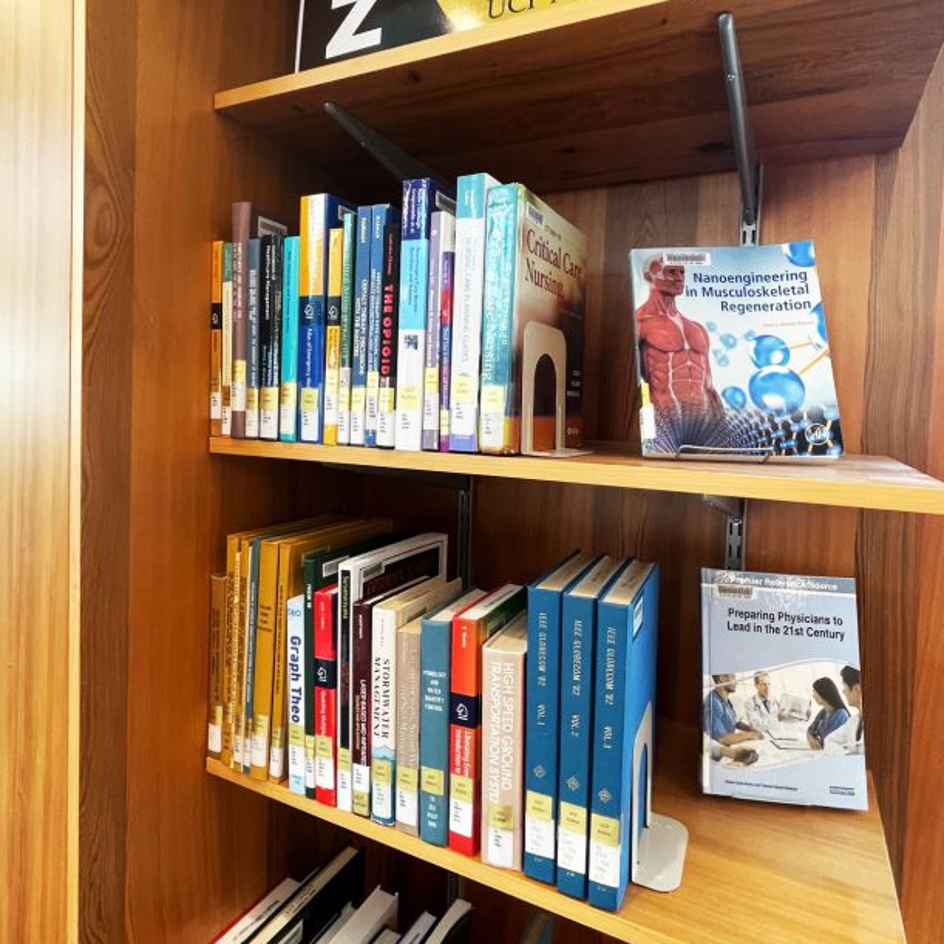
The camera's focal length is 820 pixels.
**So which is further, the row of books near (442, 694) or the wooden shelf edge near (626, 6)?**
The row of books

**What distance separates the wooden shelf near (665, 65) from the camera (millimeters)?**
Approx. 865 mm

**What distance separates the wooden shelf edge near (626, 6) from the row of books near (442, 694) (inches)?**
Approx. 28.7 in

